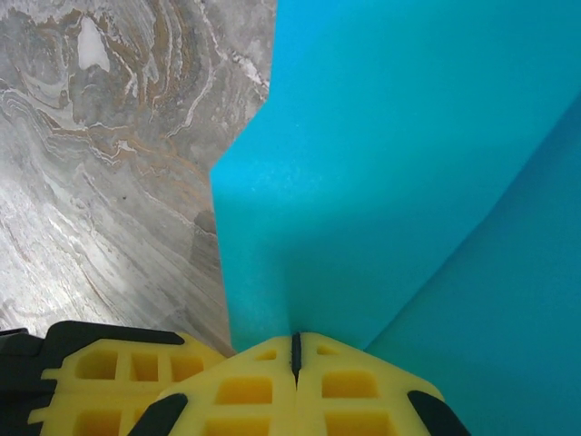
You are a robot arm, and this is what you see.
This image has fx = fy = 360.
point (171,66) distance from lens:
10.6cm
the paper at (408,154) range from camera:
6.9cm
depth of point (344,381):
7.1cm
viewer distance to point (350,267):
8.3cm
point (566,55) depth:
5.1cm
